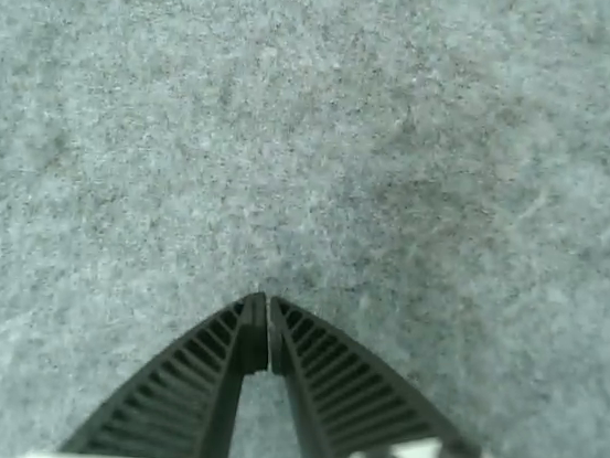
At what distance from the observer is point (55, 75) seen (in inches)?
6.73

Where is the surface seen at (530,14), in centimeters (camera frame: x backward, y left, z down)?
(-19.2, -8.6, -8.2)

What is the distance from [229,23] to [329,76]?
42mm

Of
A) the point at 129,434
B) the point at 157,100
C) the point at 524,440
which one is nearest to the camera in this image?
the point at 129,434

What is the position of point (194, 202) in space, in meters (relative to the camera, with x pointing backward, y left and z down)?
(-0.162, 0.036, -0.009)

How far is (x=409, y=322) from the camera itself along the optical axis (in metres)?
0.16

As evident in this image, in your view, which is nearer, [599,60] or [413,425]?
[413,425]

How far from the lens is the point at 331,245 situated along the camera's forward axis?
16.1cm

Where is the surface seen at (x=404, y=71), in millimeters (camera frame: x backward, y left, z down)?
(-181, -36, -57)

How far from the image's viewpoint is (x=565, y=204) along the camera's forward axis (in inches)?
6.73

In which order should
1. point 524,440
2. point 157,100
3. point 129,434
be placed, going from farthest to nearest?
point 157,100, point 524,440, point 129,434

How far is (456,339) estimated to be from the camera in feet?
0.51

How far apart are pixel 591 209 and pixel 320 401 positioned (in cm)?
12.8

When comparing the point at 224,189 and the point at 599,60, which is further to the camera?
the point at 599,60

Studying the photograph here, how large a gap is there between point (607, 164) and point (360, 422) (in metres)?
0.14

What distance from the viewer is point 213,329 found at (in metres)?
0.12

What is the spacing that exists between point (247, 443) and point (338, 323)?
0.04 m

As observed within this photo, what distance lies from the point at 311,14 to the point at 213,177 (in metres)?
0.07

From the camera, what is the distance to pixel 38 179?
0.528 ft

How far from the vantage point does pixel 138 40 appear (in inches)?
6.97

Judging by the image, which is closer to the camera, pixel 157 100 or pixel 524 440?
pixel 524 440

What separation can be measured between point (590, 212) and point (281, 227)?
104 mm

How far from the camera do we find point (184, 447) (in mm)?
81
